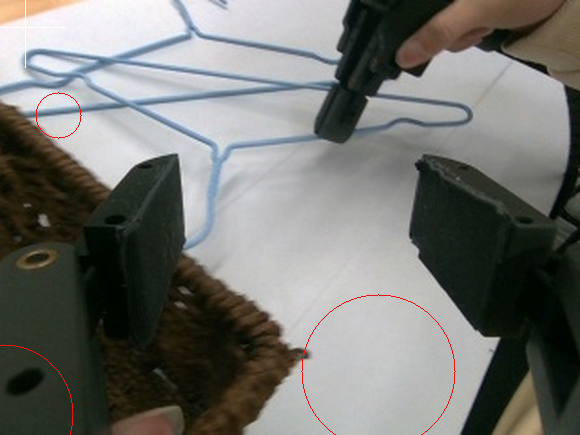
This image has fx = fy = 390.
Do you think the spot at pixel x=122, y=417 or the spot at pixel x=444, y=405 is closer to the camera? The closer one is the spot at pixel x=122, y=417.
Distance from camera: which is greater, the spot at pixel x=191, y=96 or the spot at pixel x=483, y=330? Farther: the spot at pixel x=191, y=96
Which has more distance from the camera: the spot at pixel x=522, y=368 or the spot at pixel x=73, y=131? The spot at pixel x=73, y=131 is farther.
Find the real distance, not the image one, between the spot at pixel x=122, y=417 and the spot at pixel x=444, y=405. Somewhere around 17.8 centimetres.
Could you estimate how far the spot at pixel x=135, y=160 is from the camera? Maybe 29.4 centimetres.
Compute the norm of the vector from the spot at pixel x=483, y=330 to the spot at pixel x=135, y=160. Close to 27.0 centimetres.
